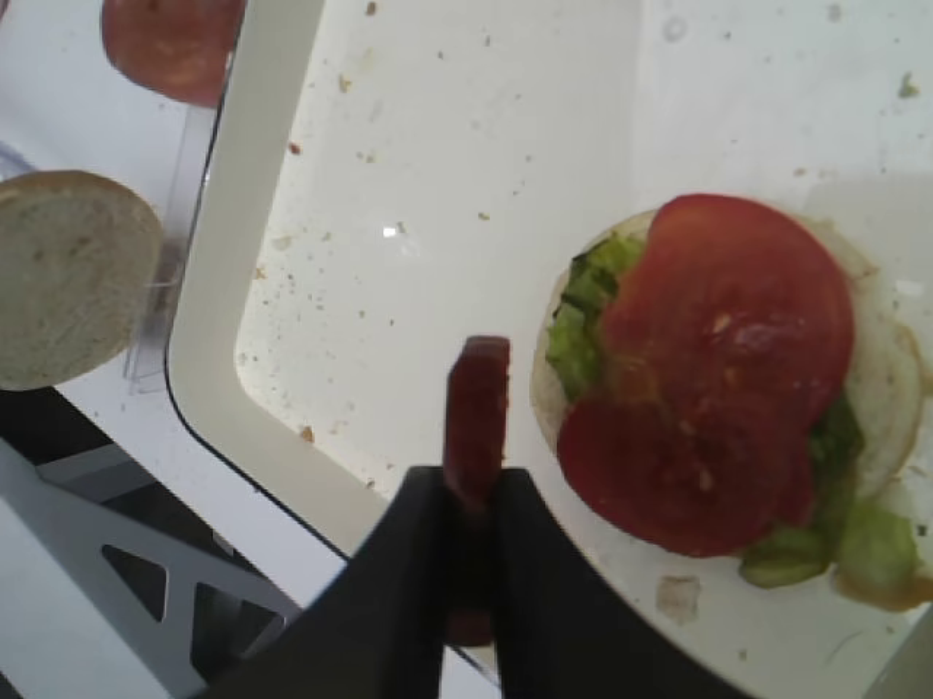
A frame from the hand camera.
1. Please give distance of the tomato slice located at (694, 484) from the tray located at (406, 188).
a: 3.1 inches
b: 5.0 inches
b
